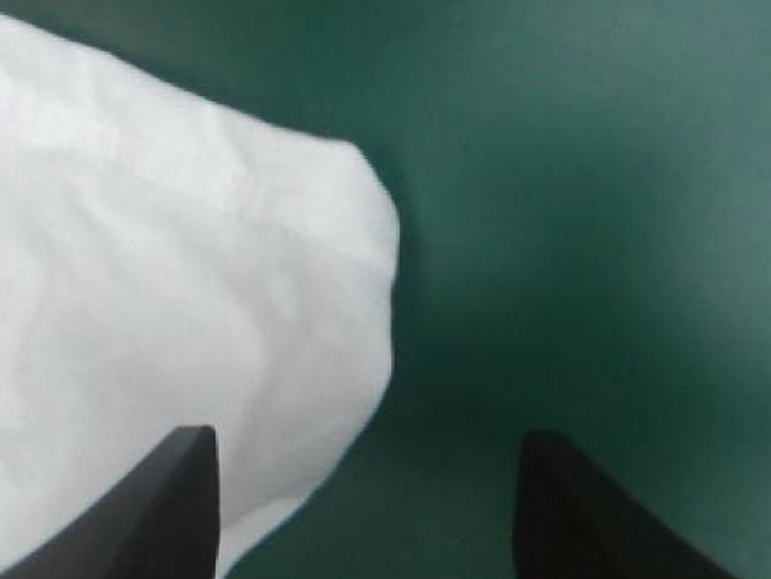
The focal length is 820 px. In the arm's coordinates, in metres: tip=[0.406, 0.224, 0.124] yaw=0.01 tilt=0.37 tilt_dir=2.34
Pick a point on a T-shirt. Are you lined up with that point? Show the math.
T-shirt: at (80, 277)
Going straight down, the gripper lands at: (416, 417)
Error right in the picture ≈ -0.067 m
Error up in the picture ≈ 0.026 m
Picture right, in the arm's axes = (cos(yaw), sin(yaw)) = (cos(0.01), sin(0.01)) = (1.000, 0.010)
Picture up, in the arm's axes = (-sin(yaw), cos(yaw)) = (-0.010, 1.000)
Move = error right * picture right + error up * picture up = -0.067 * (1.000, 0.010) + 0.026 * (-0.010, 1.000) = (-0.067, 0.025) m
Goal = tip + move = (0.406, 0.224) + (-0.067, 0.025) = (0.339, 0.249) m
Distance to move = sqrt((-0.067)^2 + 0.025^2) = 0.072 m
Lined up (within 0.02 m)? 0.072 >= 0.02, so no
